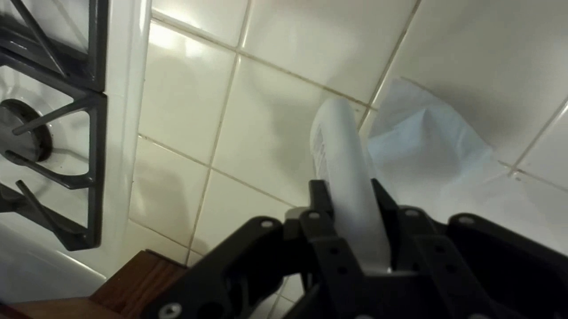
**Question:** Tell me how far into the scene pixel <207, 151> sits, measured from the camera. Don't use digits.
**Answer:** thirty-one centimetres

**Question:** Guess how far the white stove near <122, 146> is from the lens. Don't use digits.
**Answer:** thirty-five centimetres

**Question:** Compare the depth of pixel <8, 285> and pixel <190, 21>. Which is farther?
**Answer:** pixel <8, 285>

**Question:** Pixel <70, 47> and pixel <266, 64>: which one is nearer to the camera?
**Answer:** pixel <266, 64>

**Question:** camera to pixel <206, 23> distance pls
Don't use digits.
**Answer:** twenty-six centimetres

